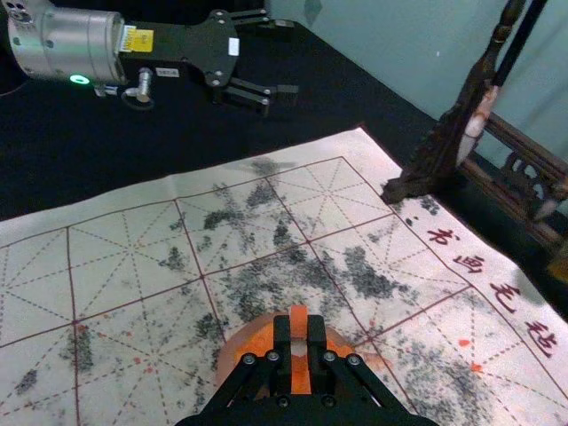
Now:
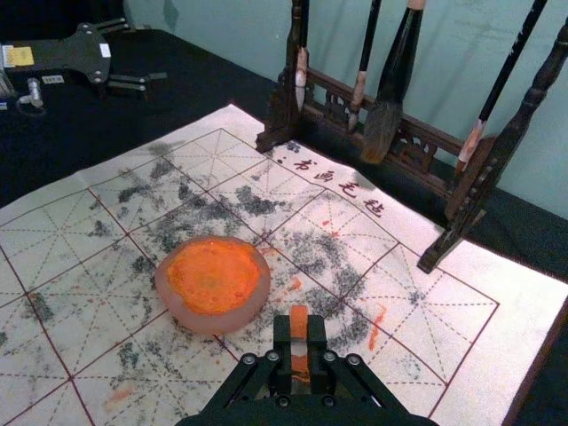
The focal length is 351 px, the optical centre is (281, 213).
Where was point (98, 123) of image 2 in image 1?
[206, 120]
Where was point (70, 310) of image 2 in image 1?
[111, 366]
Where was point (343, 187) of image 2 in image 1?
[497, 291]
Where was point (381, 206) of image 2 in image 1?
[552, 337]
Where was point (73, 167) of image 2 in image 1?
[166, 169]
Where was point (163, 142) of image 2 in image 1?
[271, 159]
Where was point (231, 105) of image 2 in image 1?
[359, 128]
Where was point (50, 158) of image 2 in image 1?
[148, 151]
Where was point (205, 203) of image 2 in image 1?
[303, 259]
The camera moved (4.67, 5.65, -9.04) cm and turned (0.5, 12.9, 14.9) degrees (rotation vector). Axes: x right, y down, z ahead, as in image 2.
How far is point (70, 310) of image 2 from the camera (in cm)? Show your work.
In image 1: (111, 366)
Lens distortion: small
Corrected for the turn = (111, 366) rotated by (-0.5, -12.9, -14.9) degrees = (55, 446)
Shift in y = 446 − 310 = 136 px
Pixels from centre = 446 − 213 = 233 px
Depth = (focal length × move down − pixels from centre × move ahead) ÷ shift = (351 × 5.65 − 233 × (-9.04)) ÷ 136 = (1983.15 − (-2106.32)) ÷ 136 = 4089.47 ÷ 136 = 30.1 cm
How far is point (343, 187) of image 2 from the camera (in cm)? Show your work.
In image 1: (497, 291)
Lens distortion: small
Corrected for the turn = (497, 291) rotated by (-0.5, -12.9, -14.9) degrees = (412, 243)
Shift in x = 412 − 343 = 69 px
Pixels from centre = 412 − 281 = 131 px
Depth = (focal length × move right − pixels from centre × move ahead) ÷ shift = (351 × 4.67 − 131 × (-9.04)) ÷ 69 = (1639.17 − (-1184.24)) ÷ 69 = 2823.41 ÷ 69 = 40.9 cm
